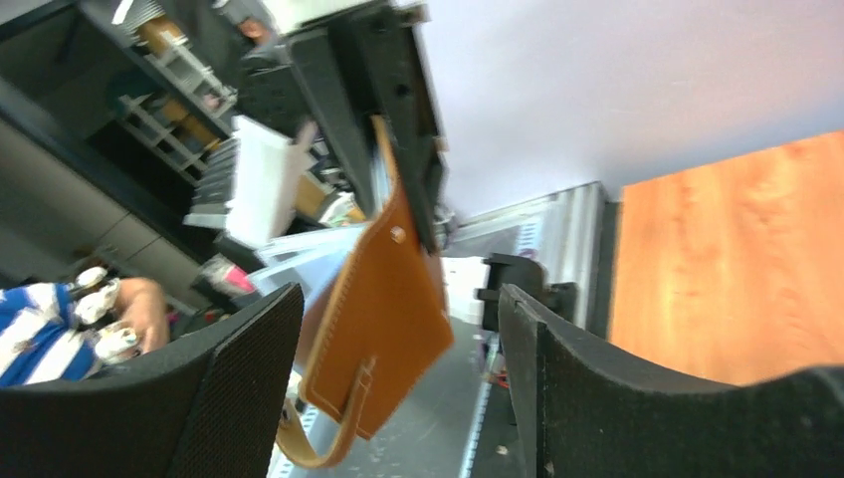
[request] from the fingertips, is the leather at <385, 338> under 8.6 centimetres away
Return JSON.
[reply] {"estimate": true}
